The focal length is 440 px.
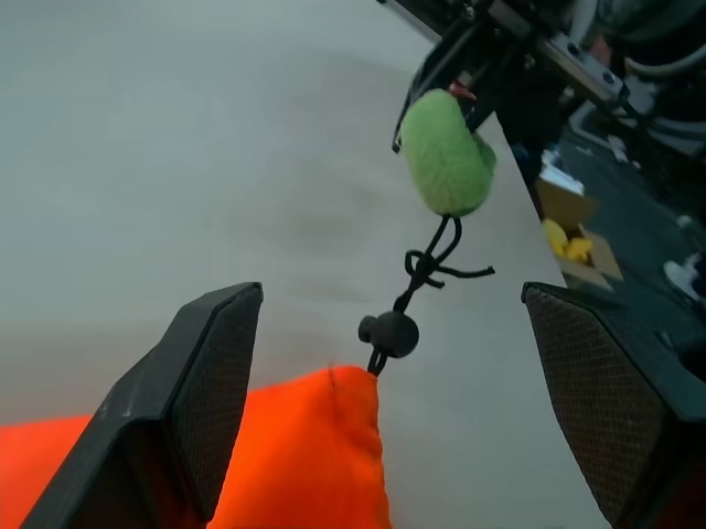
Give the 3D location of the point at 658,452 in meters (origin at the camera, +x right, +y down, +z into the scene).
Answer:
(0.042, 0.026, 0.060)

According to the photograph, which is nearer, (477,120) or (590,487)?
(590,487)

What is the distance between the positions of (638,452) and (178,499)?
0.224 feet

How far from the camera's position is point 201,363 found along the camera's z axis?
2.65 inches

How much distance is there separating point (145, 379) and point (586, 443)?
0.074m

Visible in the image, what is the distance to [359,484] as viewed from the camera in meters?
0.111

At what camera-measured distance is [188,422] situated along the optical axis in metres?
0.063

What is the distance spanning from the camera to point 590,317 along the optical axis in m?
0.075

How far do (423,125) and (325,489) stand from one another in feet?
0.406

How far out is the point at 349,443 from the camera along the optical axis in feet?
0.384

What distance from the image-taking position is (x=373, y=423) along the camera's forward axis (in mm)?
125

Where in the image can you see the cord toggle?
(388, 332)

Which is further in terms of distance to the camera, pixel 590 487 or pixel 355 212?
pixel 355 212

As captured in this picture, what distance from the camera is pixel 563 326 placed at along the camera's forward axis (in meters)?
0.085

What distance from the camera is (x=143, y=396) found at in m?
0.060

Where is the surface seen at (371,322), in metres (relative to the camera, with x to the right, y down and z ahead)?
(0.006, 0.019, 0.151)

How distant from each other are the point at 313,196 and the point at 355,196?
2.5 centimetres

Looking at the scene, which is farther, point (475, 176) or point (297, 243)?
point (297, 243)
